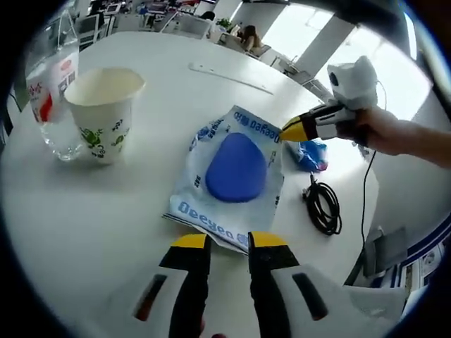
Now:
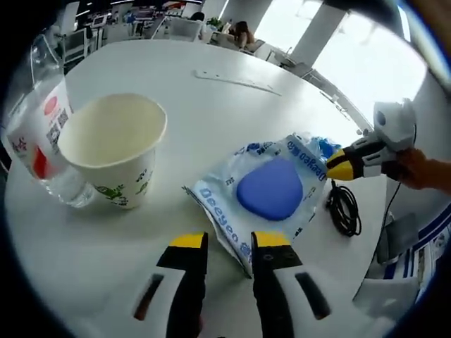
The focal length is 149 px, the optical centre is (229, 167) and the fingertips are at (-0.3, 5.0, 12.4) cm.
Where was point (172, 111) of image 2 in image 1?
[159, 94]
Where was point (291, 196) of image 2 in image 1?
[256, 172]
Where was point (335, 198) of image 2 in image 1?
[313, 192]
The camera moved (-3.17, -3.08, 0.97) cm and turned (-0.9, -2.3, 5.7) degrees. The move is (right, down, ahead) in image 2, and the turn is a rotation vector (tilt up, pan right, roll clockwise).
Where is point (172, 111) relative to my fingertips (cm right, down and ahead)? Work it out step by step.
Match in image 1: (159, 94)
Lens distortion: too large to triangulate
Depth ≈ 20.4 cm
Right of the camera ≈ -8.8 cm
Down from the camera ≈ -8.6 cm
Offset = (right, down, depth) - fingertips = (-8.8, -8.6, 20.4) - (-0.3, 5.0, 12.4) = (-8.5, -13.6, 8.0) cm
Would the fingertips close on that exact spot? no
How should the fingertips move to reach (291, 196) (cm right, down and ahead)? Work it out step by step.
Match in image 1: (256, 172)
Lens distortion: too large to triangulate
Depth ≈ 17.7 cm
Right of the camera ≈ 7.9 cm
Down from the camera ≈ 3.7 cm
Offset = (right, down, depth) - fingertips = (7.9, 3.7, 17.7) - (-0.3, 5.0, 12.4) = (8.2, -1.3, 5.3) cm
Would the fingertips close on that exact spot? no
